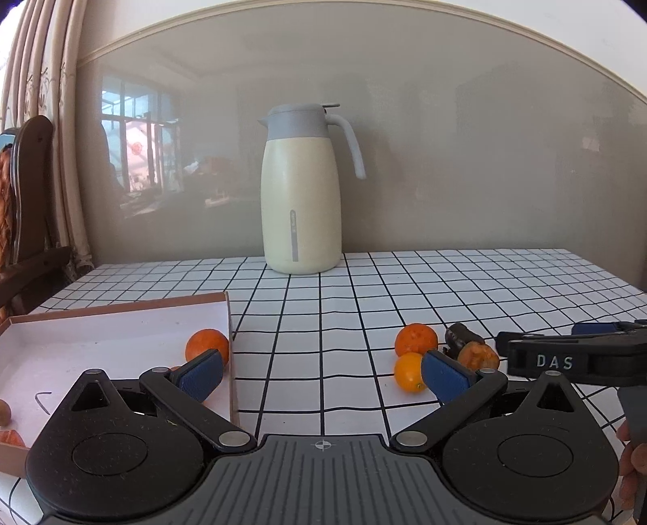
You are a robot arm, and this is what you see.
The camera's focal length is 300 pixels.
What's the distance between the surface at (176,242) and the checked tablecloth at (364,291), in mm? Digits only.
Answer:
430
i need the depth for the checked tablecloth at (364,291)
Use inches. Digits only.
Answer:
16.5
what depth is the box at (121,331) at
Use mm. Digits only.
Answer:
289
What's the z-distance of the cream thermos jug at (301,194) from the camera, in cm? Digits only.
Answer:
43.8
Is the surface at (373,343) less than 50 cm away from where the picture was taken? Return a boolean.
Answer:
True
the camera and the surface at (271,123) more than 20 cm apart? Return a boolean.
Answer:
True
